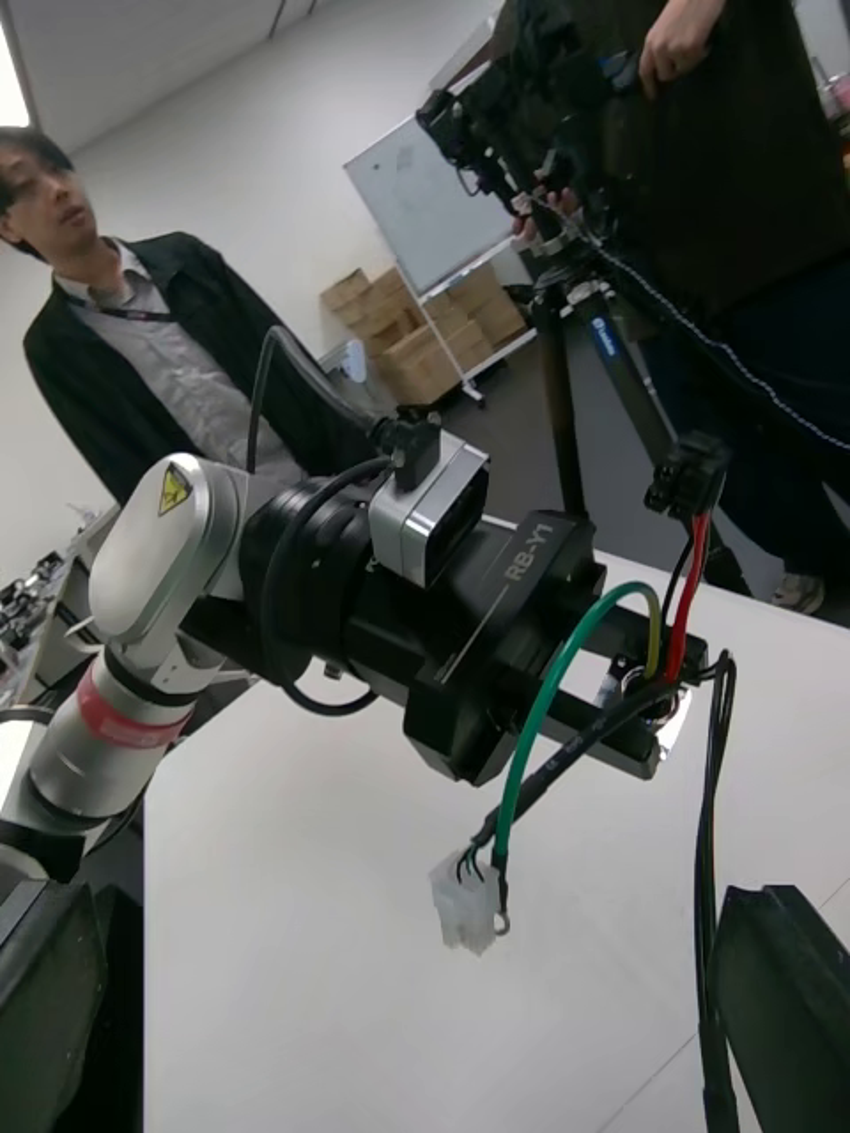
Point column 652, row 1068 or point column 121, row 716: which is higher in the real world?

point column 121, row 716

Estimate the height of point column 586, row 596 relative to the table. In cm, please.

28.4

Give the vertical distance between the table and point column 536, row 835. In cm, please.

0.0

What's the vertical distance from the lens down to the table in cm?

44.3

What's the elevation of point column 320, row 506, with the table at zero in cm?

37.1

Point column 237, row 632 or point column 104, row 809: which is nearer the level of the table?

point column 104, row 809

